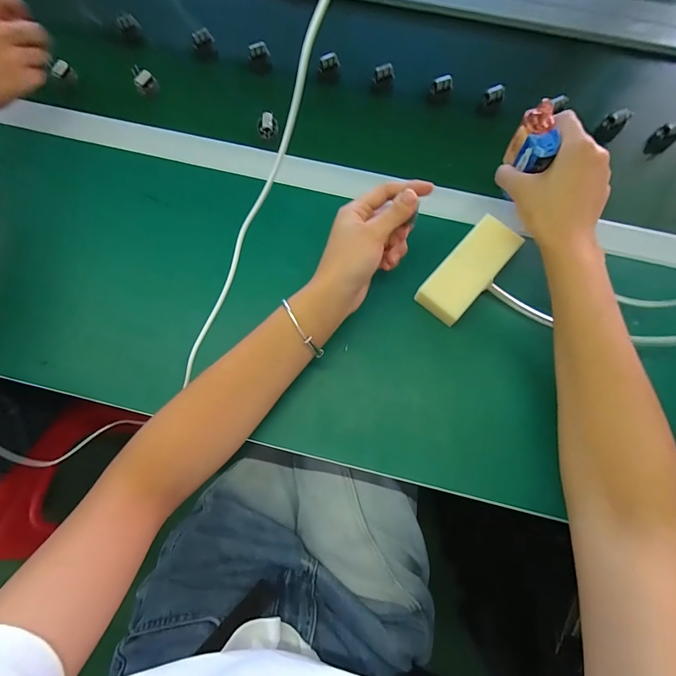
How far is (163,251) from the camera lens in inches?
19.72

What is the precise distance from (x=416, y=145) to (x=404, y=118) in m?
0.039

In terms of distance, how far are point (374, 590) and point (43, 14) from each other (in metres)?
1.879

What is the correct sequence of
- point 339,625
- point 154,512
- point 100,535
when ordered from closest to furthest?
1. point 100,535
2. point 154,512
3. point 339,625

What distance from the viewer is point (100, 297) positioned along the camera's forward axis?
470mm

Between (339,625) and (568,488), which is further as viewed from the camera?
(339,625)

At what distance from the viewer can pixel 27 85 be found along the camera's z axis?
0.417 meters

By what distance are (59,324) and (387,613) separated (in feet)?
1.679

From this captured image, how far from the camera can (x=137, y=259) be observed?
1.596 ft

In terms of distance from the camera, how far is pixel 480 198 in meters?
0.420

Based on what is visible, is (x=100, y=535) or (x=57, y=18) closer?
(x=100, y=535)

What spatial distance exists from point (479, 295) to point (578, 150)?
5.99 inches

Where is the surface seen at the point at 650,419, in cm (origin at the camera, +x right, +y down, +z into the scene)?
(23.5, 6.1, 27.7)

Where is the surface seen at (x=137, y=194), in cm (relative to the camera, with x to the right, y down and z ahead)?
(-25.0, -17.9, 46.1)

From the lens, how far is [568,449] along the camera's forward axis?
31.7 cm

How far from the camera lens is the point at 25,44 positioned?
1.325ft

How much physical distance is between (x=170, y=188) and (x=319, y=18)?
1.134 ft

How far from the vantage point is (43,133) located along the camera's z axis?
395 millimetres

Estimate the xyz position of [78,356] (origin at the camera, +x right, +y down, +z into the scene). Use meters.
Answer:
(-0.336, 0.024, 0.473)

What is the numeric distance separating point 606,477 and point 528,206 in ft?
0.815

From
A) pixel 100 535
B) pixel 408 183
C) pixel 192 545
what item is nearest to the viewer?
pixel 100 535

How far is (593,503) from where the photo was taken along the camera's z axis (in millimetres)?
282

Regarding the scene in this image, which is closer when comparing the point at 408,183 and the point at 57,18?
the point at 408,183
